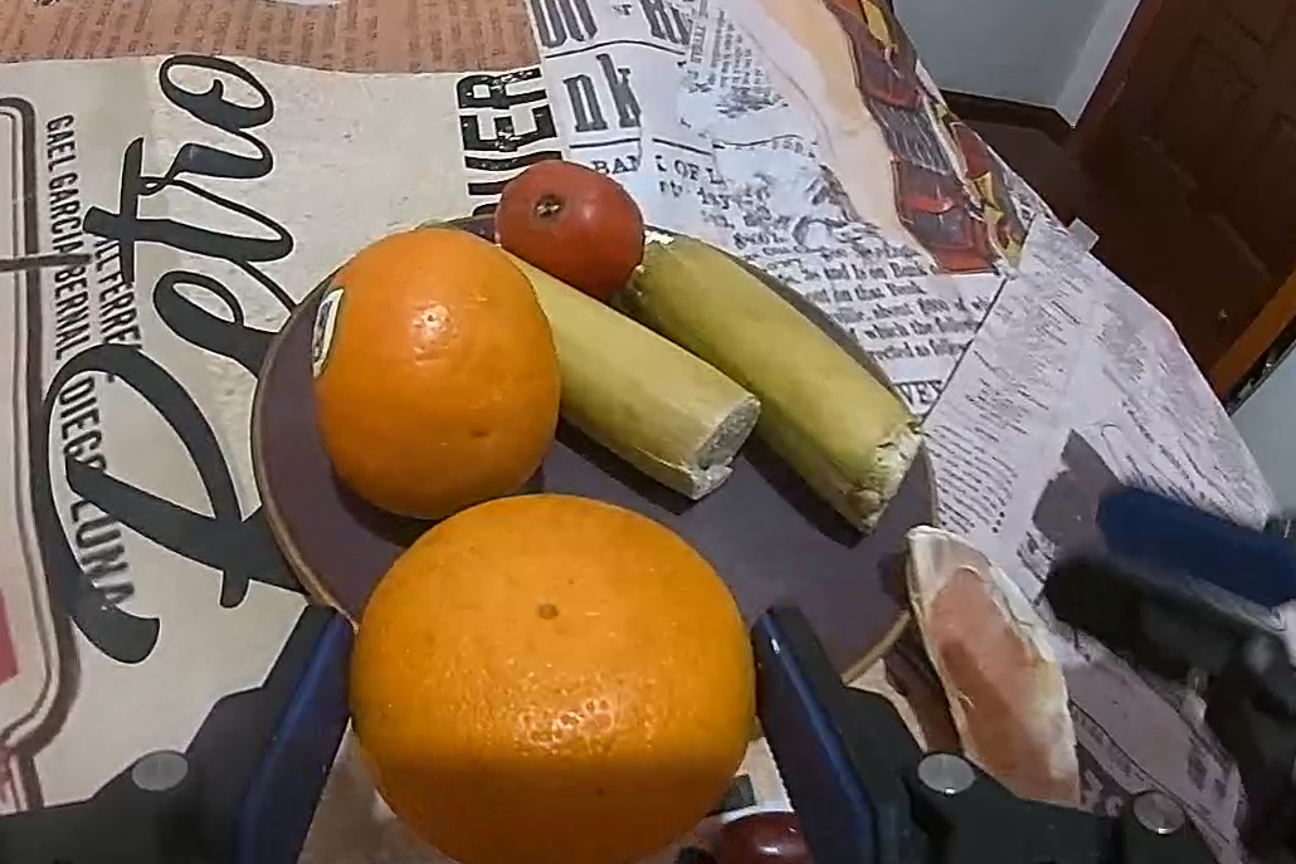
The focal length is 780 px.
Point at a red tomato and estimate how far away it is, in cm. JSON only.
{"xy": [568, 228], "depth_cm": 23.3}
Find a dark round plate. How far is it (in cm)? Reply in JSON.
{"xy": [803, 566], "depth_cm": 20.3}
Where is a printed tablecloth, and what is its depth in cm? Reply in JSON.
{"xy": [52, 316], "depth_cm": 22.8}
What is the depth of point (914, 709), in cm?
18.5
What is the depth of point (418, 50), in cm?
35.5
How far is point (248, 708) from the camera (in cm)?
8.7
